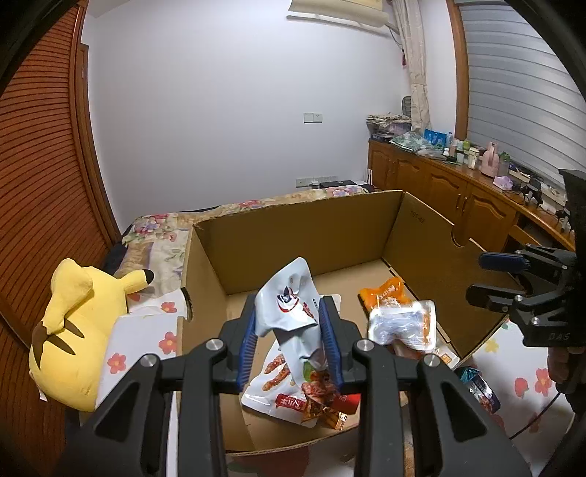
d(the wooden cabinet at pixel (457, 191), the spot at (347, 60)) ... 57 inches
white-and-red snack pouch (x, y) ... (289, 308)
the spot at (334, 423)–the spot at (276, 67) distance ... 80 inches
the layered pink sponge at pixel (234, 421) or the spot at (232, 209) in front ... not visible
the spot at (147, 77) depth estimate ... 45 inches
